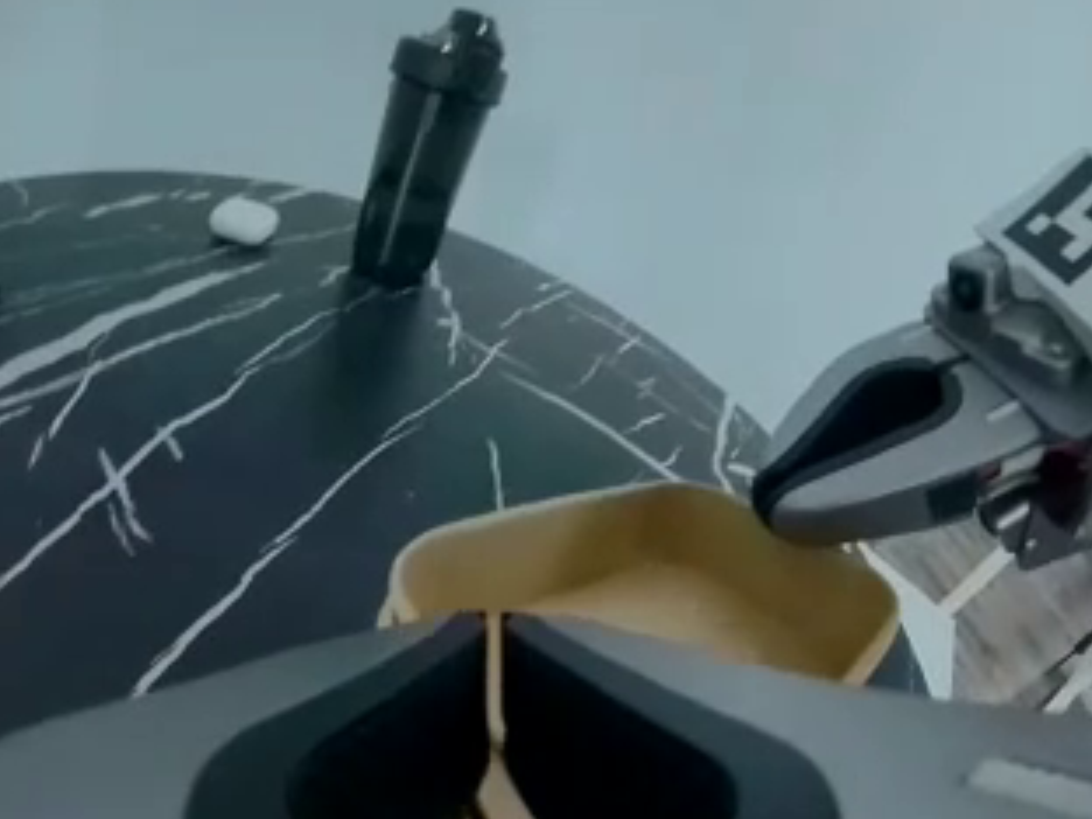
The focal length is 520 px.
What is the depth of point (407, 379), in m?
0.336
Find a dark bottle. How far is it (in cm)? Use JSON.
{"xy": [446, 78], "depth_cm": 34.4}
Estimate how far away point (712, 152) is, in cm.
83.6
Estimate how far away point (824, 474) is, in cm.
17.6
